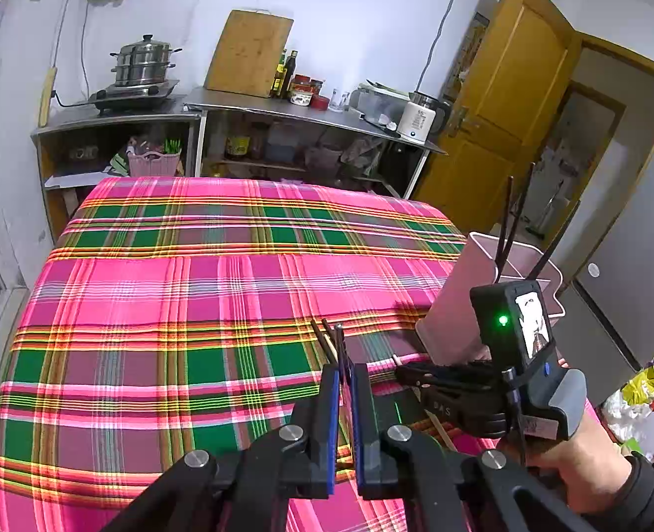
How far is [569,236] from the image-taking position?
2293 millimetres

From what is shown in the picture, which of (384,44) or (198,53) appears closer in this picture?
(198,53)

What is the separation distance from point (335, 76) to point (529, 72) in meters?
1.122

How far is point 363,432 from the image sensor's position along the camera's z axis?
2.96 inches

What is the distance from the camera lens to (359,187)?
150.0cm

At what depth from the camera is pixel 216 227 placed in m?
0.411

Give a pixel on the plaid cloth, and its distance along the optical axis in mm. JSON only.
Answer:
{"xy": [202, 294], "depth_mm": 311}

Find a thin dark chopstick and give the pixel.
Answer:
(339, 344)

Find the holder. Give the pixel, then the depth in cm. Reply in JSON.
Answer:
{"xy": [460, 314], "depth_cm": 29.6}

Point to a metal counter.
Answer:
(301,109)

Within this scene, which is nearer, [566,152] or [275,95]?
[275,95]

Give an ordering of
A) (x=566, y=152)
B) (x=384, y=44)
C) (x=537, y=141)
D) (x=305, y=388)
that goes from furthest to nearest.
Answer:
1. (x=566, y=152)
2. (x=537, y=141)
3. (x=384, y=44)
4. (x=305, y=388)

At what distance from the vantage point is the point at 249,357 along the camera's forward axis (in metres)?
0.271

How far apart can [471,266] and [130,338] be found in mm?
344

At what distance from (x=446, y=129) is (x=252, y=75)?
100.6 cm

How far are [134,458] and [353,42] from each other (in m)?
1.761

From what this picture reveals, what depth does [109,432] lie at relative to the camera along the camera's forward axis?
16.9 centimetres

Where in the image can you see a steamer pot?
(145, 62)

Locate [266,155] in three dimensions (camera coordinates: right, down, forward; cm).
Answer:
(-31.2, -56.8, 146.8)

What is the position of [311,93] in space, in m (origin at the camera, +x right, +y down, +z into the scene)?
(-0.090, -0.860, 1.340)

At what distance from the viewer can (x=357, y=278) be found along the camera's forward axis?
40.3 centimetres

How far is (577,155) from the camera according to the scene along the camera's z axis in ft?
8.674

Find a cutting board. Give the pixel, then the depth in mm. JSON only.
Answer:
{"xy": [249, 54], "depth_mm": 1167}
